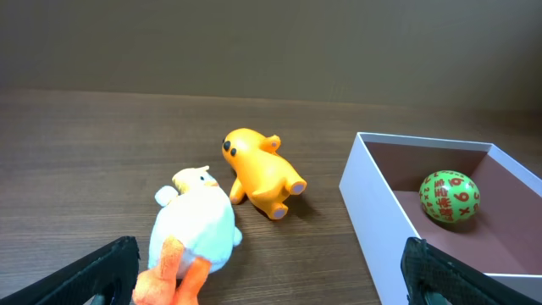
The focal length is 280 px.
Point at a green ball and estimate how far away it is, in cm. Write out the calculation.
Position in the image: (449, 190)
Edge pixels: (449, 170), (449, 222)
Span in pixels = 222 - 170 = 52 px
Actual span: about 6.3 cm
Depth = focal length * actual span / span in pixels = 280 * 6.3 / 52 = 33.9 cm
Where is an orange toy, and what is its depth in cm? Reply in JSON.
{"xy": [268, 180], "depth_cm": 30.6}
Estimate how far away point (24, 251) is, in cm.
26.0
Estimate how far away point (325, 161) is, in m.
0.446
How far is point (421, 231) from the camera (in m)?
0.339
